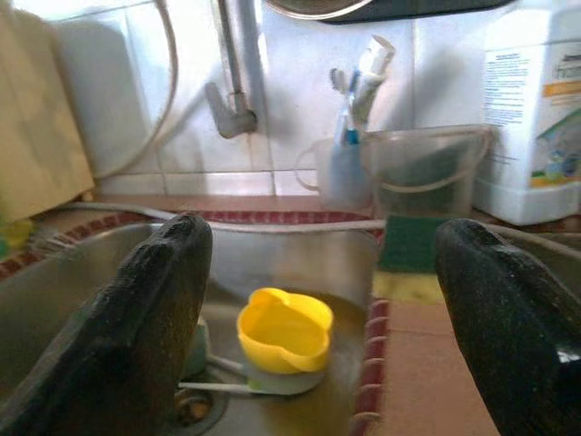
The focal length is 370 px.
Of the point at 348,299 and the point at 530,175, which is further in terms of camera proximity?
the point at 348,299

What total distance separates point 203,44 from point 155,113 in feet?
0.45

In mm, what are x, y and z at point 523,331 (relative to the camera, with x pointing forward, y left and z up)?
(63, -40, -20)

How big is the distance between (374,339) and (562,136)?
0.869ft

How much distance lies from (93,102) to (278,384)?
0.52 m

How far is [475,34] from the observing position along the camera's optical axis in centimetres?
40.6

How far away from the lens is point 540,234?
36.7cm

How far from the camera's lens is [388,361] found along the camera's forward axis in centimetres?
22.1

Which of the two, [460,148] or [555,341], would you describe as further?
[460,148]

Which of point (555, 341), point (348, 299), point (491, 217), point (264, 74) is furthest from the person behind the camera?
point (264, 74)

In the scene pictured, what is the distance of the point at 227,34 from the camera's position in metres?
0.45

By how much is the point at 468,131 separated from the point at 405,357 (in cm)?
23.8

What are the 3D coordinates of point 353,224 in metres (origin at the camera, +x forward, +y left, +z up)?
(0.407, -0.068, -0.013)

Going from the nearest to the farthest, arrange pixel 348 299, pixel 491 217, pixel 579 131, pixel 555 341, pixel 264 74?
pixel 555 341 → pixel 579 131 → pixel 491 217 → pixel 348 299 → pixel 264 74

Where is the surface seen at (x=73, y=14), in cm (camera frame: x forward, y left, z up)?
(54.9, 33.1, 30.0)

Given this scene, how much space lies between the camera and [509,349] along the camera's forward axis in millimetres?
66

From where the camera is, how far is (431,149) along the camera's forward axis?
35.0 centimetres

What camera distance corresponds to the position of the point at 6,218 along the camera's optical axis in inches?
18.40

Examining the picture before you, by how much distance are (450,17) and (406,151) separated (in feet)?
0.59

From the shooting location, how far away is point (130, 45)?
536mm

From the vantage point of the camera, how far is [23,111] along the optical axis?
492mm

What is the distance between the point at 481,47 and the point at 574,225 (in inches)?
8.48

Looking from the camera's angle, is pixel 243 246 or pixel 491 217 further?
pixel 243 246
